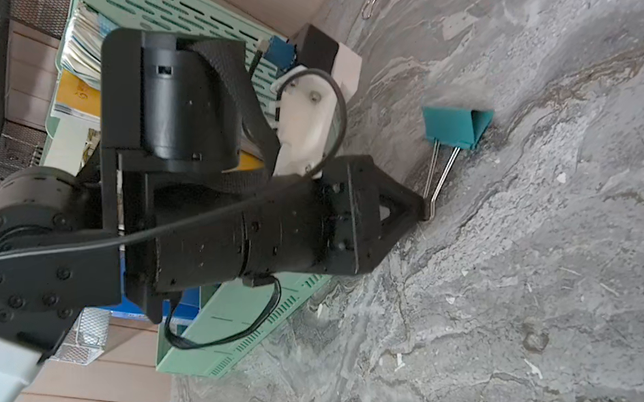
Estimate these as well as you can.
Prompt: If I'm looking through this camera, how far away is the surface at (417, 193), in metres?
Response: 0.362 metres

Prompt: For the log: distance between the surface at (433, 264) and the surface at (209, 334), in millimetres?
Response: 284 millimetres

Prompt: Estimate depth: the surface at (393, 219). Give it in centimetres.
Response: 32.1 centimetres

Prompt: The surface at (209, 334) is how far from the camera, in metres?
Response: 0.497 metres

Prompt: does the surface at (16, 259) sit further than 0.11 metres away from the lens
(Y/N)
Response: Y

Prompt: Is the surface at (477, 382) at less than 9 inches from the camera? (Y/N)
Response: N

